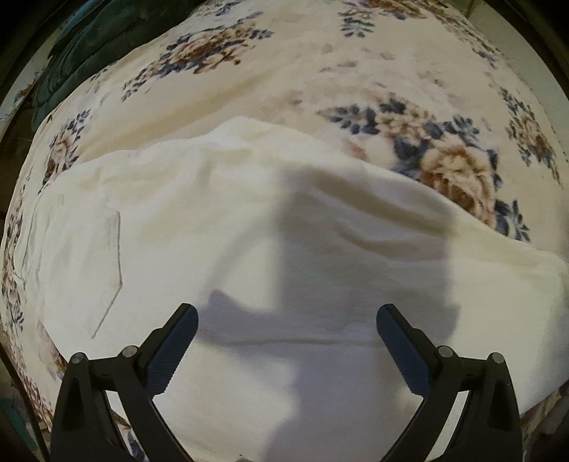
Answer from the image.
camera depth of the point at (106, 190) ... 17.0 centimetres
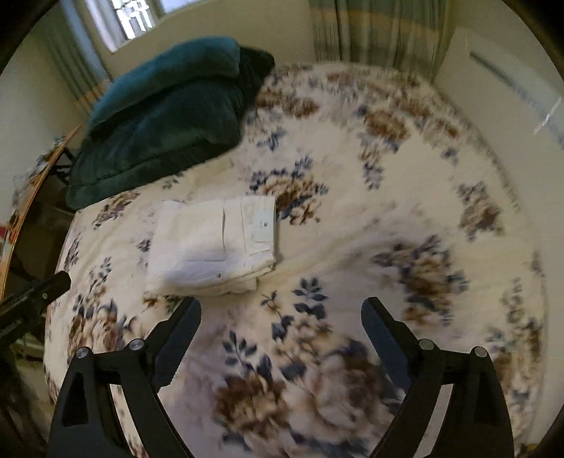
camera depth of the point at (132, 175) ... 50.6 centimetres
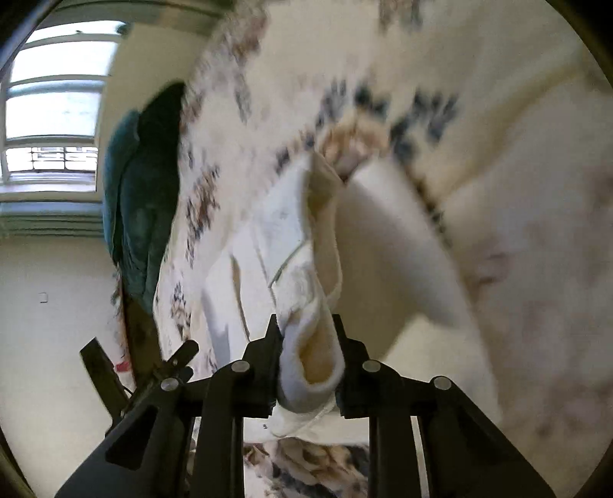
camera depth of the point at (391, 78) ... 15.5 centimetres
